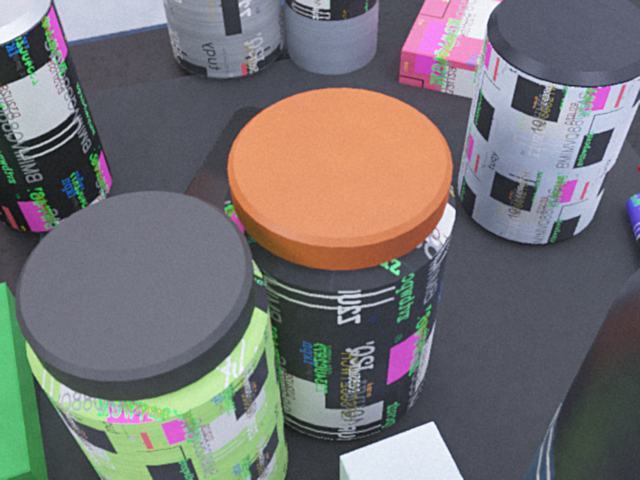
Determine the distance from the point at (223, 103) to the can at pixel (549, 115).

21.8 cm

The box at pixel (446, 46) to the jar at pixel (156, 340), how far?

32.0 cm

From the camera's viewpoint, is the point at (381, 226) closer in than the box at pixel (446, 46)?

Yes

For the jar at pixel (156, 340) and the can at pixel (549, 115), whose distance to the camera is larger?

The can

